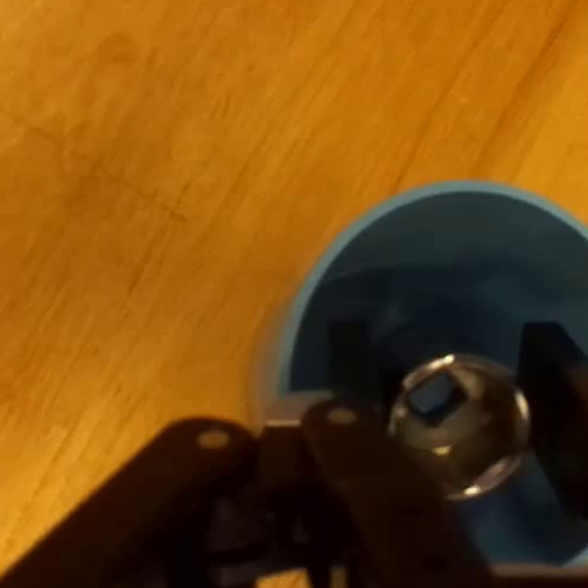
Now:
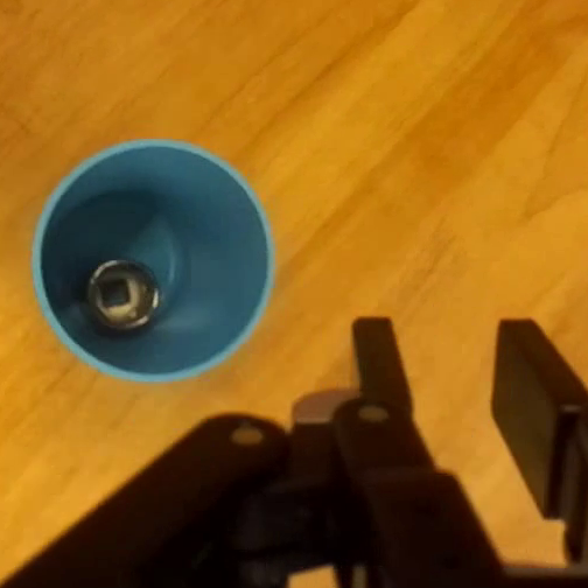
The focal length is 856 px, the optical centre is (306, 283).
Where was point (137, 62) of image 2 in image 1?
[303, 86]
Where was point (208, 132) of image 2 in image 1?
[420, 159]
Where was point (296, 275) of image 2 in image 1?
hidden
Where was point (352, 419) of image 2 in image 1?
on the gripper
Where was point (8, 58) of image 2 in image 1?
[133, 124]
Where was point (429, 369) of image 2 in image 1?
out of view
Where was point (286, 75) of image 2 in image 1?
[503, 55]
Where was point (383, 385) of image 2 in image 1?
on the gripper
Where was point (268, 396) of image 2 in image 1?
out of view
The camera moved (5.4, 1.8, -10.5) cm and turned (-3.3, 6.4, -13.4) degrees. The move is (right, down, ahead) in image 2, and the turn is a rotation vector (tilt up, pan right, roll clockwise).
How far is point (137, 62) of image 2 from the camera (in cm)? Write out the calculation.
In image 1: (303, 86)
Lens distortion: small
Corrected for the turn = (303, 86) rotated by (3.3, -6.4, 13.4) degrees = (260, 26)
Shift in x = 260 - 137 = 123 px
Pixels from centre = 260 - 306 = -46 px
Depth = (focal length · move right - pixels from centre · move ahead) / shift = (856 · 5.4 - (-46) · (-10.5)) / 123 = (4622.4 - 483) / 123 = 4139.4 / 123 = 33.7 cm
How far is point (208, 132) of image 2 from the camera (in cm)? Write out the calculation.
In image 1: (420, 159)
Lens distortion: small
Corrected for the turn = (420, 159) rotated by (3.3, -6.4, 13.4) degrees = (356, 129)
Shift in x = 356 - 208 = 148 px
Pixels from centre = 356 - 306 = 50 px
Depth = (focal length · move right - pixels from centre · move ahead) / shift = (856 · 5.4 - 50 · (-10.5)) / 148 = (4622.4 - (-525)) / 148 = 5147.4 / 148 = 34.8 cm
